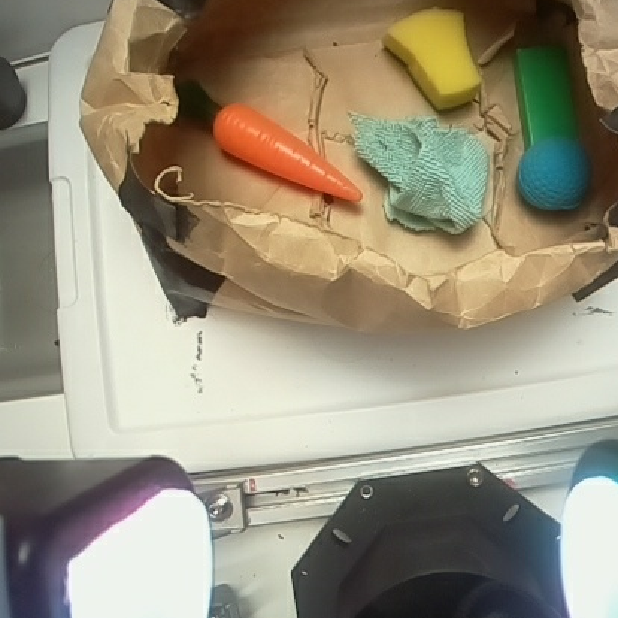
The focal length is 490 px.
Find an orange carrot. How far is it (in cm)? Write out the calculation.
Pixel: (282, 150)
Edge pixels: (257, 166), (277, 124)
Size in pixels = sqrt((277 - 257)^2 + (166 - 124)^2) = 47 px
Real size ≈ 2.6 cm
Depth = focal length * real size / size in pixels = 490 * 2.6 / 47 = 27.1 cm
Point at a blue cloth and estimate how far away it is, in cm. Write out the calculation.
Pixel: (430, 172)
Edge pixels: (418, 229), (420, 116)
Size in pixels = sqrt((420 - 418)^2 + (229 - 116)^2) = 113 px
Real size ≈ 6.2 cm
Depth = focal length * real size / size in pixels = 490 * 6.2 / 113 = 26.9 cm
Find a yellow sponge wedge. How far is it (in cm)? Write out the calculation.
Pixel: (436, 55)
Edge pixels: (418, 12), (445, 109)
Size in pixels = sqrt((445 - 418)^2 + (109 - 12)^2) = 101 px
Real size ≈ 5.7 cm
Depth = focal length * real size / size in pixels = 490 * 5.7 / 101 = 27.7 cm
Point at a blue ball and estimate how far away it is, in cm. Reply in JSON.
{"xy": [556, 172], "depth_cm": 26.4}
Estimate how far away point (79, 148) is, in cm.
30.7
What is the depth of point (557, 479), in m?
0.28
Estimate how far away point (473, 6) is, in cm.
29.2
